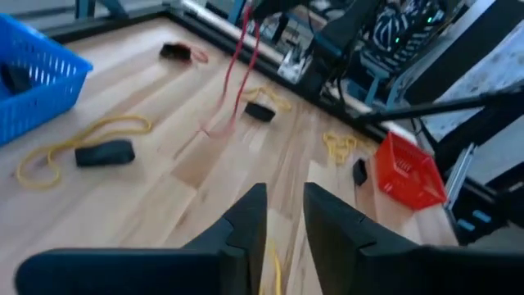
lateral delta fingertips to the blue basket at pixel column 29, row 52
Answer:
left 269 mm
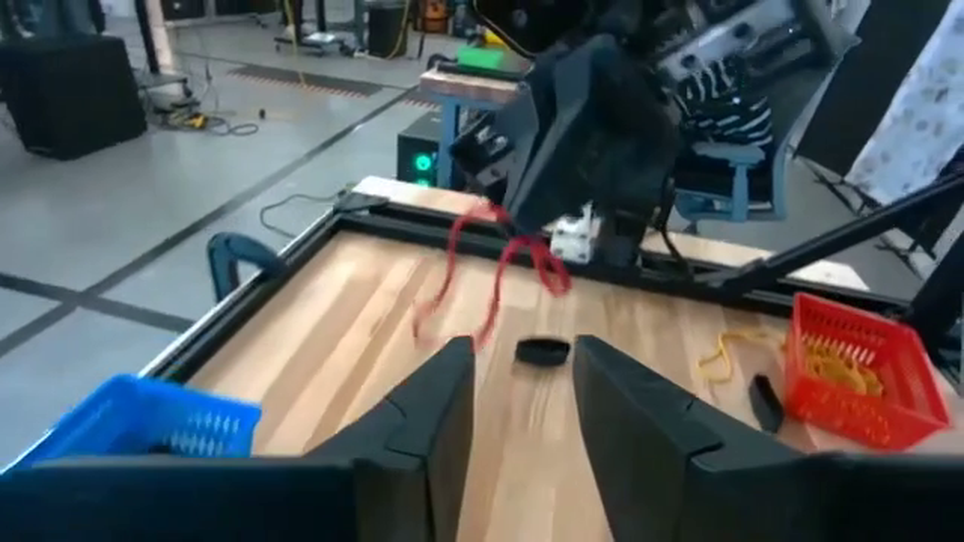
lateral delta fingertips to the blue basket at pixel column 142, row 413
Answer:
left 255 mm
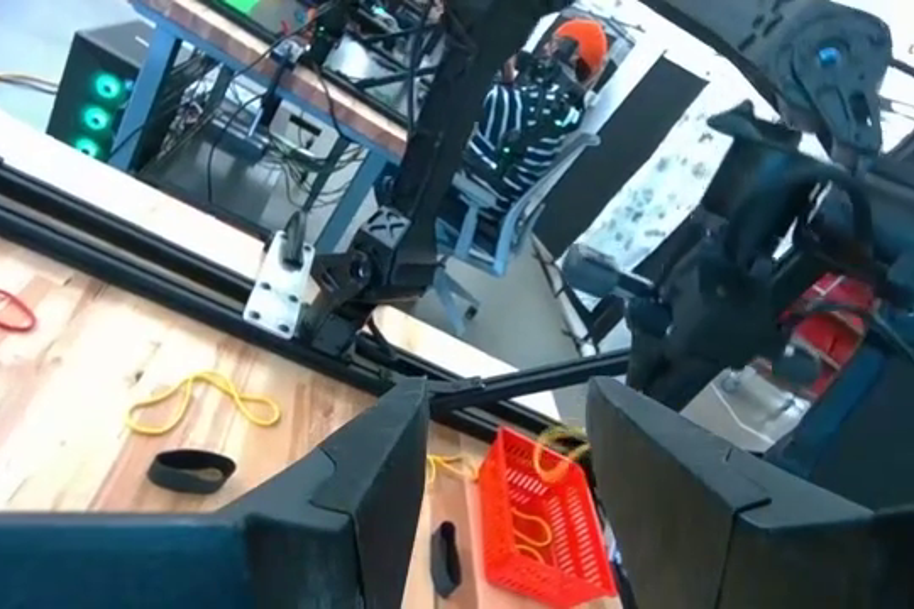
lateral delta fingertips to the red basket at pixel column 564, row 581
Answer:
right 72 mm
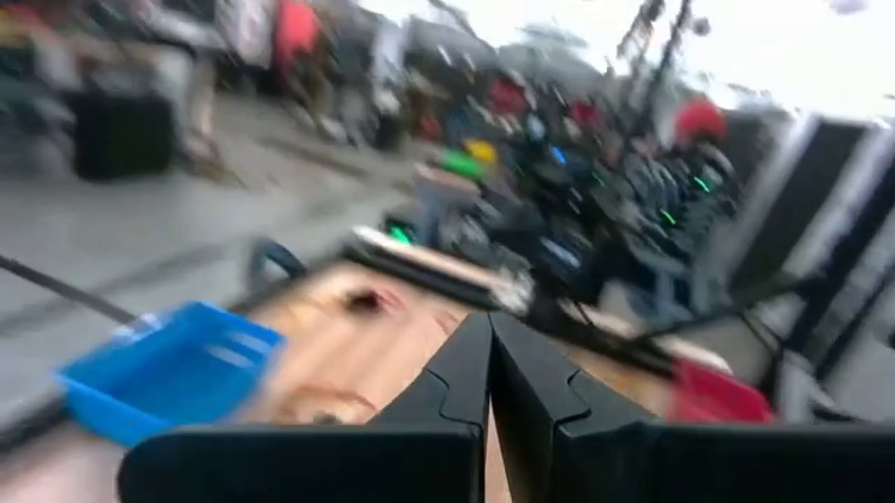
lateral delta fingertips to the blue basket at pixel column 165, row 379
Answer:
left 288 mm
